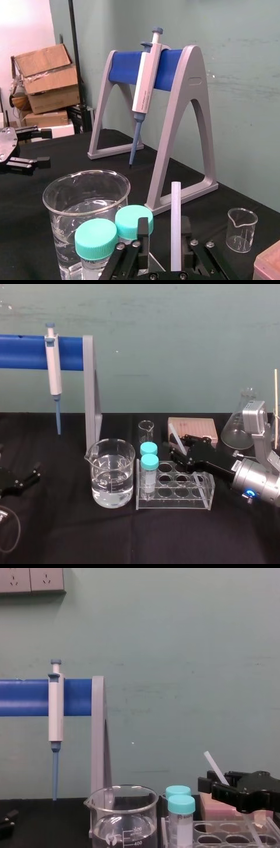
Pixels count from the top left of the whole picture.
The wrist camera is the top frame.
From the lens, the stirring rod @ column 174, row 224 is about 15.2 cm away.
From the lens, the spot at pixel column 115, row 148 is about 66.0 cm away.
From the lens, the spot at pixel column 173, row 101 is about 35.9 cm away.
From the lens, the spot at pixel column 126, row 24 is about 118.6 cm away.
